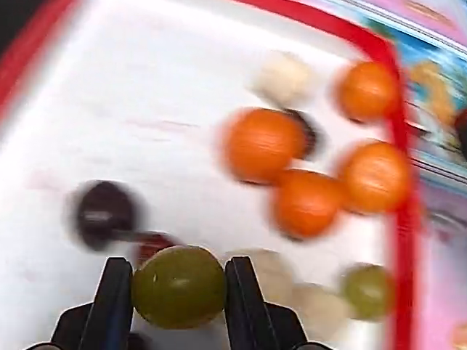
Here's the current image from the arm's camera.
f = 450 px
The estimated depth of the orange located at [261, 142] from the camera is 0.19 metres.
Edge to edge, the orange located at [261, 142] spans 0.04 metres.
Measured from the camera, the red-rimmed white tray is 0.24 metres away.
